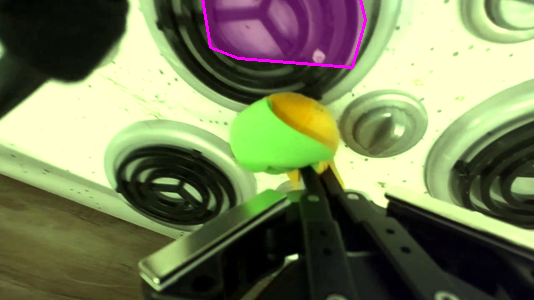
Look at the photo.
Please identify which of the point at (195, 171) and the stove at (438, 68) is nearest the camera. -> That would be the stove at (438, 68).
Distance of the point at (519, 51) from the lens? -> I'd say 15.4 cm.
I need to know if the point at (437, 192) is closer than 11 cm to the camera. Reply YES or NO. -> NO.
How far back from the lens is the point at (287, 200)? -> Approximately 11.8 cm.
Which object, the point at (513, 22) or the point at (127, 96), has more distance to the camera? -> The point at (127, 96) is more distant.
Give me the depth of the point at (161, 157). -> It's roughly 23.4 cm from the lens.
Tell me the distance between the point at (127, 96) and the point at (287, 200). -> About 15.5 cm.
